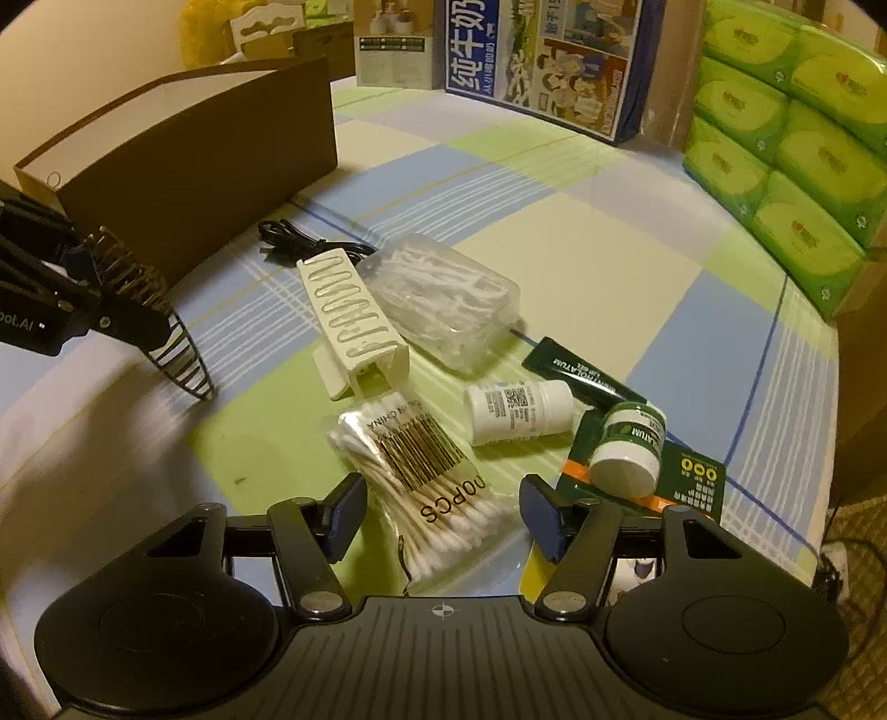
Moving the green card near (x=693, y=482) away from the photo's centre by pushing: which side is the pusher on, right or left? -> left
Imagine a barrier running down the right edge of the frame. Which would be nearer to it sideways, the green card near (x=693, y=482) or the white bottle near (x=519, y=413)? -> the green card
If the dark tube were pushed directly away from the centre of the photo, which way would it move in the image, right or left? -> right
